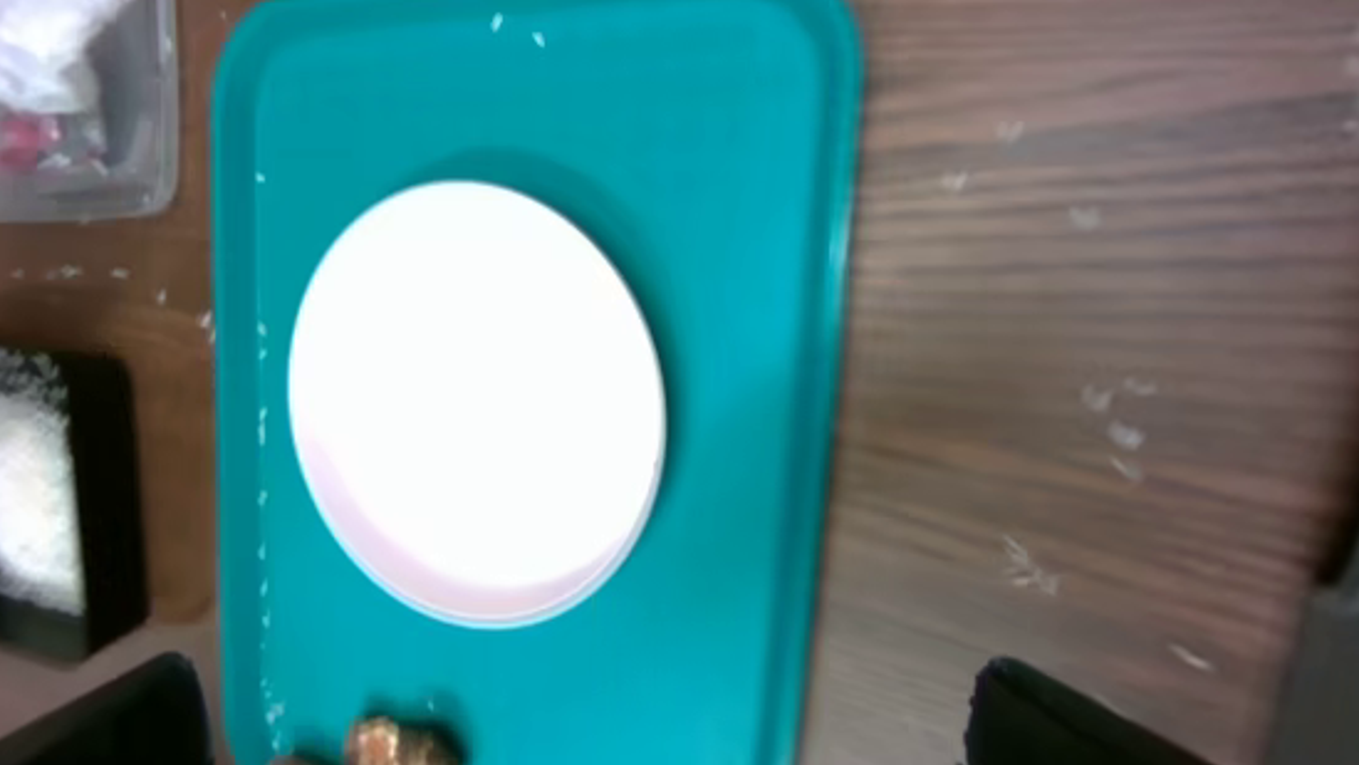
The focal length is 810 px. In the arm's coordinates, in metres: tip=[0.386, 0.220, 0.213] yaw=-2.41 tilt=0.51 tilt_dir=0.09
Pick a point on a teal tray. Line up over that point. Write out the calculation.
Teal tray: pixel (622, 87)
Spot straight below the gripper: (833, 433)
Gap right in the image ≈ -0.086 m
Gap up in the image ≈ 0.129 m
Image right, in the arm's axes = (cos(yaw), sin(yaw)) = (cos(-2.41), sin(-2.41)) = (-0.744, -0.668)
Image up, in the arm's axes = (-sin(yaw), cos(yaw)) = (0.668, -0.744)
Move = gap right × image right + gap up × image up = -0.086 × (-0.744, -0.668) + 0.129 × (0.668, -0.744) = (0.150, -0.039) m
Goal = tip + move = (0.386, 0.220) + (0.150, -0.039) = (0.536, 0.181) m
Distance to move = √(0.150² + (-0.039)²) = 0.155 m
Lined up already (within 0.02 m)? 0.155 ≥ 0.02, so no
